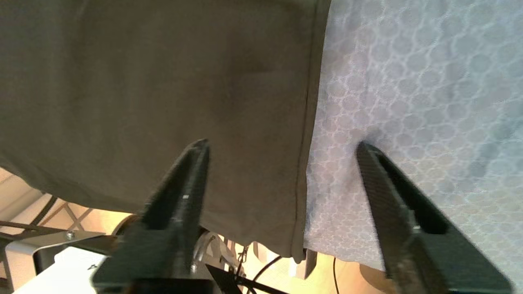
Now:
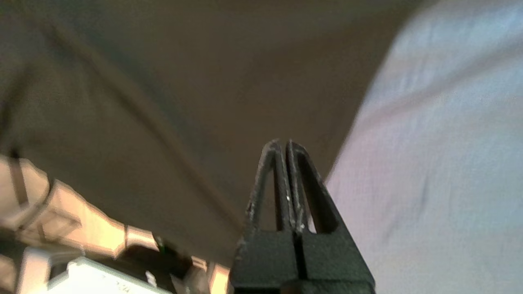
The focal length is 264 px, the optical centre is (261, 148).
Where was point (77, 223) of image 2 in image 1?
hidden
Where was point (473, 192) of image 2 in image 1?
out of view
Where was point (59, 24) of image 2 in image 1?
out of view
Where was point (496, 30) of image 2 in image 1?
out of view
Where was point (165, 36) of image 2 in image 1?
out of view
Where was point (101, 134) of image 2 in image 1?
out of view
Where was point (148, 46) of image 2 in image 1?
out of view
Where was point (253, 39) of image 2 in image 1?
out of view
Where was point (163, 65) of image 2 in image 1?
out of view
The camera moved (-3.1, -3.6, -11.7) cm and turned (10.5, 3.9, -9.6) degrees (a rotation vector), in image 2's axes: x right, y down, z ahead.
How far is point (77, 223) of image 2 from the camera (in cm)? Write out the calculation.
Same point in image 1: hidden, so can't triangulate
Depth ≈ 127.6 cm
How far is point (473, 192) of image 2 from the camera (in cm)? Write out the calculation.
Same point in image 1: out of view, so can't triangulate
Depth ≈ 21.4 cm
